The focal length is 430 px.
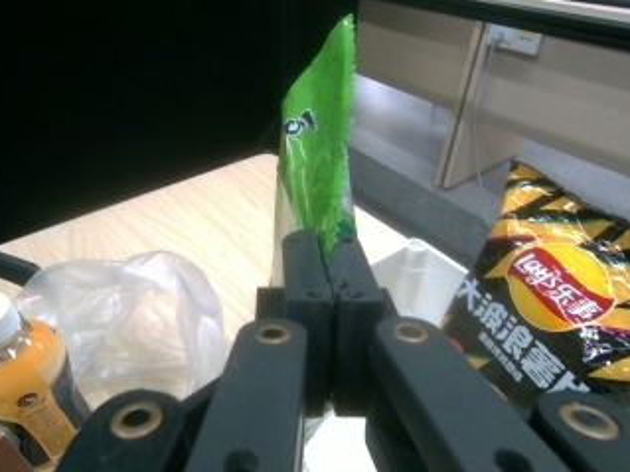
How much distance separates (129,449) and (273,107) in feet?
5.425

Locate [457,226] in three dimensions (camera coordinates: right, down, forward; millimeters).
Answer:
(528, -37, 1663)

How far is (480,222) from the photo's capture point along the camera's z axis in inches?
66.66

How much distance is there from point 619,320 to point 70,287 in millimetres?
355

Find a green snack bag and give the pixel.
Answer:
(318, 147)

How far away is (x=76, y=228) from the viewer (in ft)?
1.805

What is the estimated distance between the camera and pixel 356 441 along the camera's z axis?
0.351 metres

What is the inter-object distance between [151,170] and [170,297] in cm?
122.5

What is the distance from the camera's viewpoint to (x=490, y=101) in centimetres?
158.0

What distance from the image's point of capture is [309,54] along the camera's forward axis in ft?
4.840

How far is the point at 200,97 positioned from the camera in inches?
55.66

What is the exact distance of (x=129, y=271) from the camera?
1.052 feet

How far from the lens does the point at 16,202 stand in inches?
46.34

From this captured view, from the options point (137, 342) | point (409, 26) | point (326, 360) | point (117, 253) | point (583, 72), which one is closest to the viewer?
point (326, 360)

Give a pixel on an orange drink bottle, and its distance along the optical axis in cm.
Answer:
(8, 374), 23.4 cm

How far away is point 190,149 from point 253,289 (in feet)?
3.730

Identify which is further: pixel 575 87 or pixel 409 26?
pixel 409 26

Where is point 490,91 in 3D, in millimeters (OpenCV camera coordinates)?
(613, -507, 1562)

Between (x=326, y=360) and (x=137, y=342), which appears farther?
(x=137, y=342)
